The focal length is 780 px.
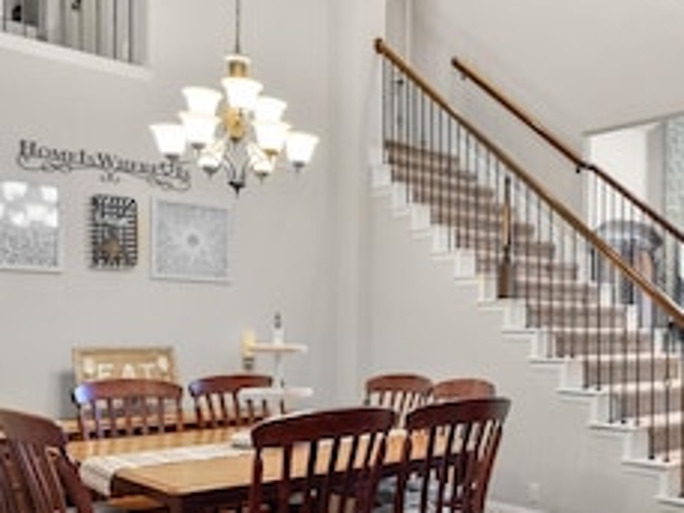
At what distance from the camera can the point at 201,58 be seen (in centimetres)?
619

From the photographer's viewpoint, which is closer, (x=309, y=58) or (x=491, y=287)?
(x=491, y=287)

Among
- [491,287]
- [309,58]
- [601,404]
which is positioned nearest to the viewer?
[601,404]

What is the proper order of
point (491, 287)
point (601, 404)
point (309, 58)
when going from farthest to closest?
point (309, 58) → point (491, 287) → point (601, 404)

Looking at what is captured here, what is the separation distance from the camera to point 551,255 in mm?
6636

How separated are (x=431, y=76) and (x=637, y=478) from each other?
5.83m

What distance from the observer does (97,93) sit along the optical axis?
5.72 m

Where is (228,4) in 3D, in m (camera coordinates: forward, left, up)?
(6.38, 0.72, 1.82)

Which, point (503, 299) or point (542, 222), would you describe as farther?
point (542, 222)

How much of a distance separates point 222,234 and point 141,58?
4.23 feet

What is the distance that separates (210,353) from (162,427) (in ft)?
4.69

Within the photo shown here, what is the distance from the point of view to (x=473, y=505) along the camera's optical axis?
3274 mm

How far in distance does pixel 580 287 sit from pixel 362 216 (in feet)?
6.10

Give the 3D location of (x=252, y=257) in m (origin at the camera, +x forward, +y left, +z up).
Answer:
(6.23, 0.58, -0.04)

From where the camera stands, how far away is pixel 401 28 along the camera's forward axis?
9.49m

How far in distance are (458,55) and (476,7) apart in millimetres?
529

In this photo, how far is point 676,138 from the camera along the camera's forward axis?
10.3 metres

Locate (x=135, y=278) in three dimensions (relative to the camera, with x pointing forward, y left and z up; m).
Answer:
(5.74, 1.26, -0.18)

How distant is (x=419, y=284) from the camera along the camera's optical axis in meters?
5.87

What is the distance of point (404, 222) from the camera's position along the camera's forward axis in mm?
6100

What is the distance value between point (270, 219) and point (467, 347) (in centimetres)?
189

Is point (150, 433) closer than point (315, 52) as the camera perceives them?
Yes

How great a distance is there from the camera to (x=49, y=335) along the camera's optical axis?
17.8 ft
